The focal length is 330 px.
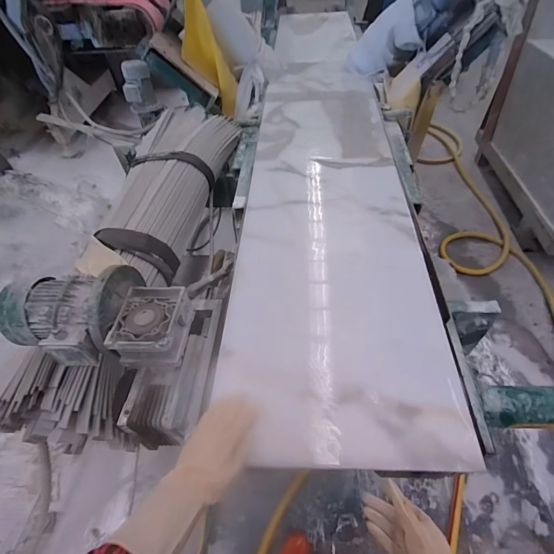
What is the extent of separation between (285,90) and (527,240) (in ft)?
4.909

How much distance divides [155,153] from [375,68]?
99.2 centimetres

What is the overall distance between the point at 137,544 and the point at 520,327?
172.1 cm

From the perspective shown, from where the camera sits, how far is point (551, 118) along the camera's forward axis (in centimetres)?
156.7

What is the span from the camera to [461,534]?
1013 mm

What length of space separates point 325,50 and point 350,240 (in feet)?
4.469

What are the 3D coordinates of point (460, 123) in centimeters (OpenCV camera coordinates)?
(125.1, -104.3, 223.7)

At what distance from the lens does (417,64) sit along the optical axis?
1340mm

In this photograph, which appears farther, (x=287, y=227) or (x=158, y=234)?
(x=158, y=234)

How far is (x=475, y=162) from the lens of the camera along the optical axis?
2.239 meters

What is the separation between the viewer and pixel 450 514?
105.1 centimetres

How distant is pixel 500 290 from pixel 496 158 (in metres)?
0.978

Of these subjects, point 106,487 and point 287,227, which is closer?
point 287,227

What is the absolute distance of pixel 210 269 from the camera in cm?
116.7

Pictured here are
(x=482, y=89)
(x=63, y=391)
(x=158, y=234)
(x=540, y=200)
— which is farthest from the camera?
(x=540, y=200)

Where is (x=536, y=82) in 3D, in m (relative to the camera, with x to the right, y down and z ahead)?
(1.343, -1.002, 1.691)

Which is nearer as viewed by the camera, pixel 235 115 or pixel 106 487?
pixel 106 487

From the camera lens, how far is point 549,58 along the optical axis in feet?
5.269

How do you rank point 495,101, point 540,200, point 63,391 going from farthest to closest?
point 495,101
point 540,200
point 63,391

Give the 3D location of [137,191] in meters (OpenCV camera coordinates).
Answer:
(-0.451, -0.274, 1.106)

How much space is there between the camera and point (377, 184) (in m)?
0.970

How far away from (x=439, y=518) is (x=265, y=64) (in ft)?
6.222

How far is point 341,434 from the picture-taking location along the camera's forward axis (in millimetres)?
563
